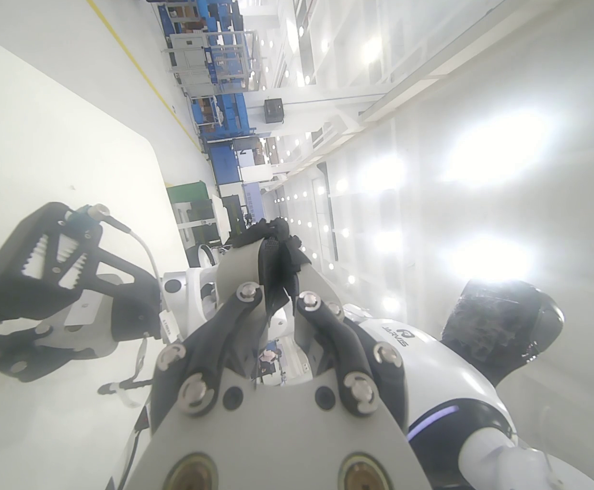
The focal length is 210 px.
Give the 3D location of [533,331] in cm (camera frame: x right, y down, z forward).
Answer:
(49.5, 18.1, 48.1)

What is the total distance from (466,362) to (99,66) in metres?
2.878

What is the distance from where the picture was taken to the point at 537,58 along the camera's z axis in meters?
3.147

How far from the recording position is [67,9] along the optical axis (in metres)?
1.412

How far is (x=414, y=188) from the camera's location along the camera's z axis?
4.716m

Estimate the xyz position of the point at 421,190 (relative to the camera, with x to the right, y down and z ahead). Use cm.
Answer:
(255.8, -112.5, 462.9)

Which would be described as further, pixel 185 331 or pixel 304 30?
pixel 304 30

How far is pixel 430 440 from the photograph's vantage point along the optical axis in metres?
0.355

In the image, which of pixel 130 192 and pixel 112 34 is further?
pixel 112 34

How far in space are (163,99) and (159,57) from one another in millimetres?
818

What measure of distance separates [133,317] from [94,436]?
0.247 m

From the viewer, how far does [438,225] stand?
4435 mm

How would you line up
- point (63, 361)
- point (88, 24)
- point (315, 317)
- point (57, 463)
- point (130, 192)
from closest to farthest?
point (315, 317)
point (63, 361)
point (57, 463)
point (130, 192)
point (88, 24)

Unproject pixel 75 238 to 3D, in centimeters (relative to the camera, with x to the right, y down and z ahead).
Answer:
(-14.5, -0.4, 13.1)

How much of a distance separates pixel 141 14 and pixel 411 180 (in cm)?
531.1

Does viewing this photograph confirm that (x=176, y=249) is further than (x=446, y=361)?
Yes

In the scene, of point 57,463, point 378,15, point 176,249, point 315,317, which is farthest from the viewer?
point 378,15

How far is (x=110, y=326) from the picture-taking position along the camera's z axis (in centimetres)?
18.1

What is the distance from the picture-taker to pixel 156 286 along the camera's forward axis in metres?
0.191

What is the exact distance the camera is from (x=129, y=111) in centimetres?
203.6

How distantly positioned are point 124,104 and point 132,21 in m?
1.475

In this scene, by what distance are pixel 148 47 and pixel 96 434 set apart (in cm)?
439.1

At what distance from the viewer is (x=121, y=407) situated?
0.330 meters
